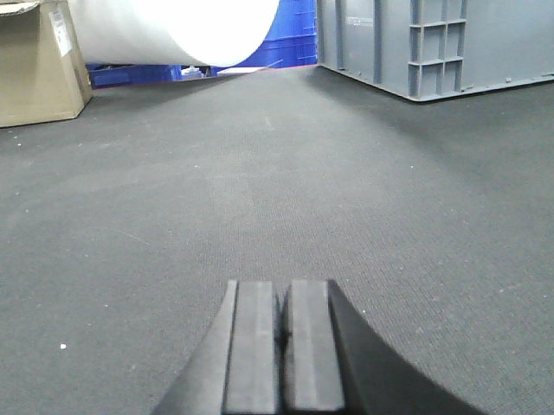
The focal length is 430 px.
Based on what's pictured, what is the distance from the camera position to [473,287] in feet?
1.07

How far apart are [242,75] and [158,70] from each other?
264 mm

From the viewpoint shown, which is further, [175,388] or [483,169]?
[483,169]

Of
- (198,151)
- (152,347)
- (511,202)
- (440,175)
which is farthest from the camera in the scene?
(198,151)

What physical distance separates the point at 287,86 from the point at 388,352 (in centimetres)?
100.5

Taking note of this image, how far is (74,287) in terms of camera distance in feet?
1.25

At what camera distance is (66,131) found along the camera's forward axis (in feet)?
2.83

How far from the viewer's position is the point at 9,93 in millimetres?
909

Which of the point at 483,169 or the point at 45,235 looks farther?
the point at 483,169

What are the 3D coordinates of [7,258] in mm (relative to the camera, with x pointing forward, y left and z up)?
(437, 273, -67)

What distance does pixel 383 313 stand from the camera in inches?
12.27

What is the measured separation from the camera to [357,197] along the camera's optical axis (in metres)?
0.48

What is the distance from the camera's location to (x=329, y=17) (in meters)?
1.11

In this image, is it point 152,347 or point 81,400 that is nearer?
point 81,400

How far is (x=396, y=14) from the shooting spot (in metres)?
0.78

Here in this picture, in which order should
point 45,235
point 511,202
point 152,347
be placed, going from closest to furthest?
1. point 152,347
2. point 511,202
3. point 45,235

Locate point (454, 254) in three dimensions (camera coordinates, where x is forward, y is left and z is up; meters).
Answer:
(0.368, -0.152, -0.053)

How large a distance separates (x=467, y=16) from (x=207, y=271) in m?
0.63

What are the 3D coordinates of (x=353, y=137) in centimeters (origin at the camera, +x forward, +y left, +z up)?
(66.3, -12.0, 8.8)

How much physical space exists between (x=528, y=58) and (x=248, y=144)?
533 mm

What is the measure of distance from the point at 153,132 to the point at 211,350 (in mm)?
759

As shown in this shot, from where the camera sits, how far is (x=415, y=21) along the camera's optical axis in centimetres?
72.4

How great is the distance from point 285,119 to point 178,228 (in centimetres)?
39.2
